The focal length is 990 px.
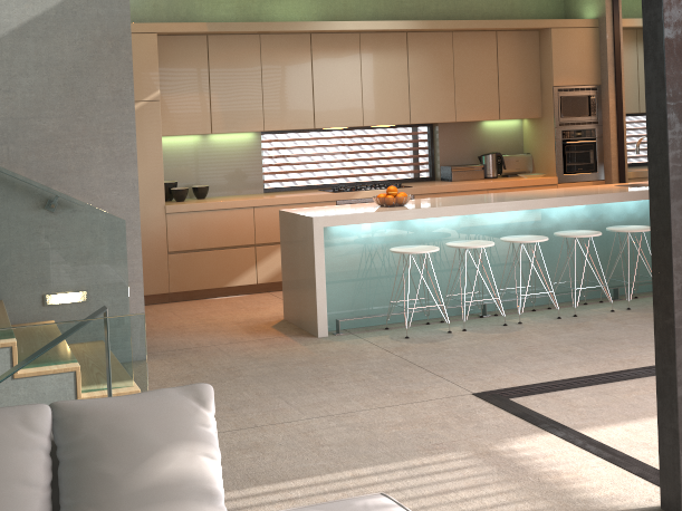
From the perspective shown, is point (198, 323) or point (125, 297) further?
point (198, 323)

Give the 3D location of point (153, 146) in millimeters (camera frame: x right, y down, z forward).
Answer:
(-1705, -985, 8862)

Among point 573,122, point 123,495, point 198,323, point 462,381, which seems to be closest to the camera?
point 123,495

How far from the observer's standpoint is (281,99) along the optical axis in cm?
950

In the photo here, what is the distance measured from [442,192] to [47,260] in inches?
212

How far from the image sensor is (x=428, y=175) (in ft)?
35.4

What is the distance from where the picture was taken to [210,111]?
365 inches

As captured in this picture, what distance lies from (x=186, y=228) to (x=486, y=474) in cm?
508

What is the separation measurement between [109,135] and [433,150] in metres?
4.82

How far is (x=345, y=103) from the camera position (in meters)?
9.76

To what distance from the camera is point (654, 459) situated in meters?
4.78

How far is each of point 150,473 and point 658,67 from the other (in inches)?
96.6

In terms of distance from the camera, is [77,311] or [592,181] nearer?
[77,311]

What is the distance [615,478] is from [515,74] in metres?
6.64

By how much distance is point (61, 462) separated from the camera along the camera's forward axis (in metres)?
2.79

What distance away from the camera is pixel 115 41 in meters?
6.64

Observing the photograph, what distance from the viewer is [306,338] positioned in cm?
745

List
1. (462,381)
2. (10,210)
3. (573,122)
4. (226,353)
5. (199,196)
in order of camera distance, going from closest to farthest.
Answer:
(10,210)
(462,381)
(226,353)
(199,196)
(573,122)

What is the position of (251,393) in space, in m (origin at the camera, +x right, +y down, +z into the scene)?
(-0.54, 0.82, 6.04)

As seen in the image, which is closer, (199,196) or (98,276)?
(98,276)

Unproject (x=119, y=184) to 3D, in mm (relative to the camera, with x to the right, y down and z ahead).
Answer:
(-1532, -489, 6777)

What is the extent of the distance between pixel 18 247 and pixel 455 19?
654 cm

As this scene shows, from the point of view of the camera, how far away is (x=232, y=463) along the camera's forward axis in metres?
4.85
